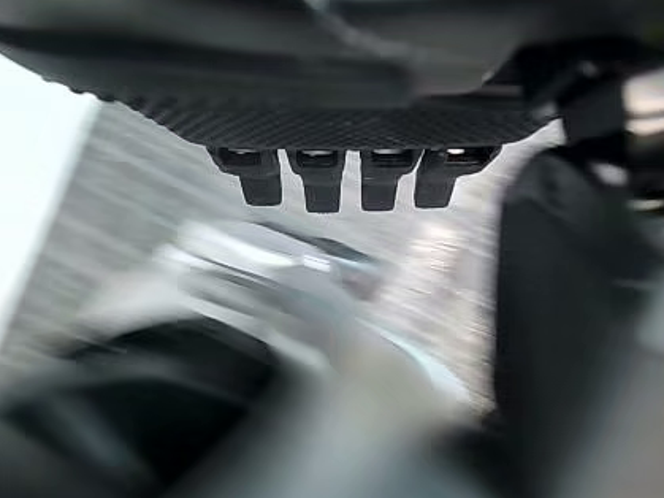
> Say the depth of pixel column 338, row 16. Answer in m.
Approximately 0.05 m.
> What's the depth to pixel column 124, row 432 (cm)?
Approximately 8 cm.
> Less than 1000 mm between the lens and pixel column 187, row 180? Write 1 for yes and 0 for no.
1
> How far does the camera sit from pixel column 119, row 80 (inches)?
Approximately 2 in.
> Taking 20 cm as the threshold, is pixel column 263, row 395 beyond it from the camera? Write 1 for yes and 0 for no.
0
